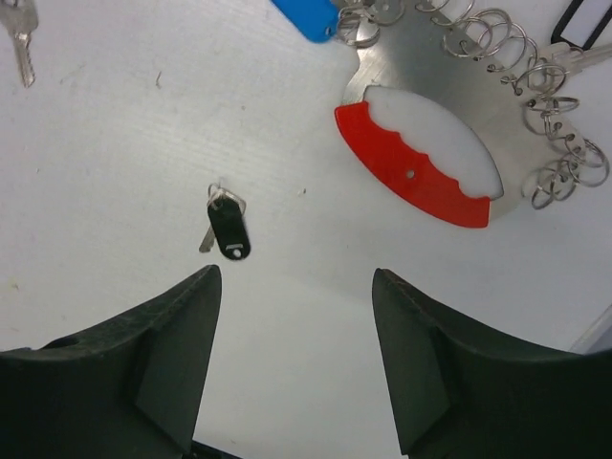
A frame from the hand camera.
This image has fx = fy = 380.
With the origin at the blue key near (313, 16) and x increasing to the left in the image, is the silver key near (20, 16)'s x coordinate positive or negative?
positive
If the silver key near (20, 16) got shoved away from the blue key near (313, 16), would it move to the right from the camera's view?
no
